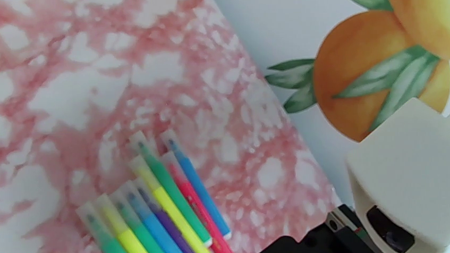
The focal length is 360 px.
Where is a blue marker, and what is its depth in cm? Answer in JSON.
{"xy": [169, 137], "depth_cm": 37.6}
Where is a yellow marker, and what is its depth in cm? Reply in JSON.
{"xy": [138, 166], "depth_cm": 32.0}
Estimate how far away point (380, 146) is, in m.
0.094
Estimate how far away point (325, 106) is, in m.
0.693
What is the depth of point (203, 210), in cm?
35.7
